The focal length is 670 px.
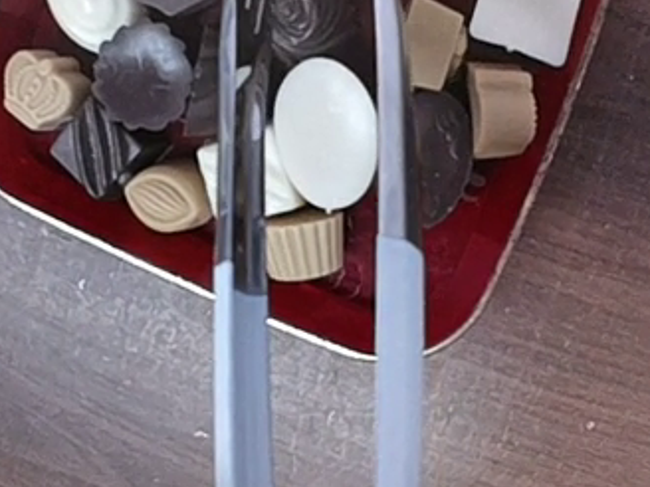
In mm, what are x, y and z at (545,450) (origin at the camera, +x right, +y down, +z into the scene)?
(72, 69, 207)

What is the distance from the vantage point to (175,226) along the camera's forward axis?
0.619 ft

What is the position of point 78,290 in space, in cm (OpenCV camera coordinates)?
(-8.2, 1.7, 21.5)

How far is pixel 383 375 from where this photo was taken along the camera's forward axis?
0.093 meters

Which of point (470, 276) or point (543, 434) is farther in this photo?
point (543, 434)

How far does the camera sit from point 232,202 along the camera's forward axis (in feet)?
0.321

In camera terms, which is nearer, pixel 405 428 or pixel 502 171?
pixel 405 428

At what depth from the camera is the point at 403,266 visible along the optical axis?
0.097m

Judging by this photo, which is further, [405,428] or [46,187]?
[46,187]

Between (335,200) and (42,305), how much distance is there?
112mm

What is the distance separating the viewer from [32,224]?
21.3cm

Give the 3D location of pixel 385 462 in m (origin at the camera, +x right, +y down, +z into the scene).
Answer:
(0.008, 0.031, 0.090)

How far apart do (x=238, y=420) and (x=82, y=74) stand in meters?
0.145

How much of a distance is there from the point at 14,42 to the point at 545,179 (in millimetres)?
167

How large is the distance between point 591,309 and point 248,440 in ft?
0.467

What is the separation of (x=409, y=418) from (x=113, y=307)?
0.483ft

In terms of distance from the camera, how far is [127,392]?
221 millimetres

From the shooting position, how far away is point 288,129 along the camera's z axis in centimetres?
17.5

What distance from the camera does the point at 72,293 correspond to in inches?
8.49

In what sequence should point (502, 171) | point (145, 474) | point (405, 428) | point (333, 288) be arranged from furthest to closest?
point (145, 474) > point (333, 288) > point (502, 171) > point (405, 428)

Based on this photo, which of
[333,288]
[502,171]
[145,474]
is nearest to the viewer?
[502,171]

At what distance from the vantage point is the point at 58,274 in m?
0.215

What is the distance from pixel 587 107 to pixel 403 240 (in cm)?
11.4
